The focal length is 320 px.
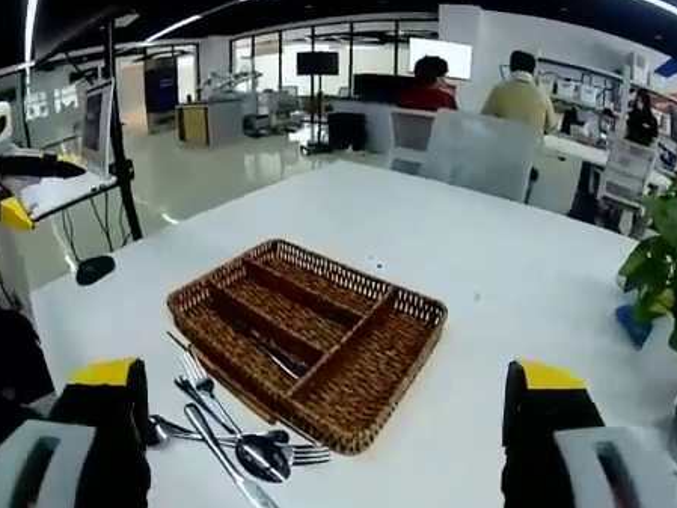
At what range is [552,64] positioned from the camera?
3496mm

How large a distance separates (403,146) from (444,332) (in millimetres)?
1781

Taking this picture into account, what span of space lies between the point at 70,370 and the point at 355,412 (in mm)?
423

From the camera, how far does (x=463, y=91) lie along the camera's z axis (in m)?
4.44

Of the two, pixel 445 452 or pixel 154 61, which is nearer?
pixel 445 452

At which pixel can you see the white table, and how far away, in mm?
[471,279], 629 mm

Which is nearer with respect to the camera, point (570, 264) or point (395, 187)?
point (570, 264)

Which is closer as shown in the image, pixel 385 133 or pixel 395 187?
pixel 395 187

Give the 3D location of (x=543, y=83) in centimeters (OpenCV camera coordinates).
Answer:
(330.4, -256.7, 370.8)

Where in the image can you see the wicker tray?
(308, 336)

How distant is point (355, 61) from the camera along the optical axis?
5.39 m

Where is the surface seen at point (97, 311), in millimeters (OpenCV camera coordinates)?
(-436, 118, 453)

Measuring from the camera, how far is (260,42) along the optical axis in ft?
17.98

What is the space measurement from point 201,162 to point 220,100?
57.15 inches

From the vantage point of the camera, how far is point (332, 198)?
97.6 cm

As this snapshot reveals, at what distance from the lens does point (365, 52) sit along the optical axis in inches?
207.19

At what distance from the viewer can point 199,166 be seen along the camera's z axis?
13.154 ft

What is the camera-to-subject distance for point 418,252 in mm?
725

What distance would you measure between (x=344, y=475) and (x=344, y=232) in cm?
59.2
